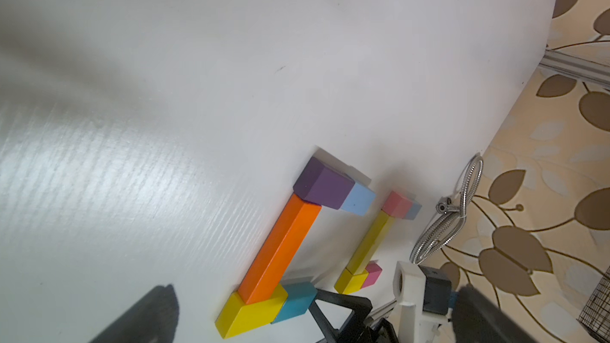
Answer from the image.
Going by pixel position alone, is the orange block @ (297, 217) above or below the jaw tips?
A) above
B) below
A
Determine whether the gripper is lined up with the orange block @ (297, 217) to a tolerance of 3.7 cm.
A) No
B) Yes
A
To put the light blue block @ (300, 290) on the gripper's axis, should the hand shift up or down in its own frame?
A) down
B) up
A
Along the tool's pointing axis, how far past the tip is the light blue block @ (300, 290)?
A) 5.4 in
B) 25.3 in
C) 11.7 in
A
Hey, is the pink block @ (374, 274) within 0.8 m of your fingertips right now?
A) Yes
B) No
A
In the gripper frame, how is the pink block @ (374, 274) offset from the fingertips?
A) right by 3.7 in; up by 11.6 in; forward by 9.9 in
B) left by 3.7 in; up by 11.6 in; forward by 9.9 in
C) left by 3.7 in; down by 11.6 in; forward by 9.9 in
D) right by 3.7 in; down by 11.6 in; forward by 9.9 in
D
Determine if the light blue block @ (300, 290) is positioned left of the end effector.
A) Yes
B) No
A
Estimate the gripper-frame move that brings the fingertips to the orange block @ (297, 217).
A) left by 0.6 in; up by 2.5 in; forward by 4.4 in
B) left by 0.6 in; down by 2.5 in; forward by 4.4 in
B
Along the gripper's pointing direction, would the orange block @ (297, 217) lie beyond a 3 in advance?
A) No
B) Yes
B
